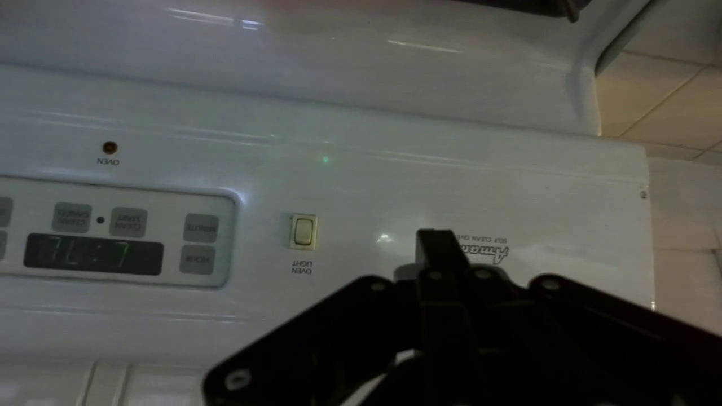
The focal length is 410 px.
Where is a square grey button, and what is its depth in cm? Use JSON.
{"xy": [196, 254], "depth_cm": 23.9}
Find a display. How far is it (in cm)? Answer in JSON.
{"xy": [71, 252], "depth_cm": 23.0}
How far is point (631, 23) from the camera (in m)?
0.331
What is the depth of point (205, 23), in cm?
32.0
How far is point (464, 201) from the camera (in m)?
0.262
